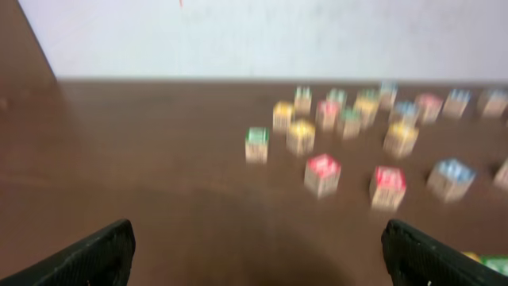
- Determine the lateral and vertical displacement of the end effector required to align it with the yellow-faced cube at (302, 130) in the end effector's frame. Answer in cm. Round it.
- You'd move 7 centimeters to the right and 7 centimeters down.
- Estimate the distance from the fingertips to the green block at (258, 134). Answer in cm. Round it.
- Something like 27 centimeters.
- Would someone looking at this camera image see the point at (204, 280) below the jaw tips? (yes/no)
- Yes.
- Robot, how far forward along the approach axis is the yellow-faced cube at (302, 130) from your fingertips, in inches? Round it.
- About 10 inches along the axis.
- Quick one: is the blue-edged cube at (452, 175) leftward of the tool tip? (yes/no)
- no
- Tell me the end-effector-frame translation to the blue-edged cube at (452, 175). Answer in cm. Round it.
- The hand-frame displacement from the fingertips to the blue-edged cube at (452, 175) is 22 centimeters to the right, 9 centimeters down and 17 centimeters forward.
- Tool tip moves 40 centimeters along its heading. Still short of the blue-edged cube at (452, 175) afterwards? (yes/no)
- no
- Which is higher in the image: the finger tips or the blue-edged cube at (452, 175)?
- In the image, the blue-edged cube at (452, 175) appears higher than the finger tips.
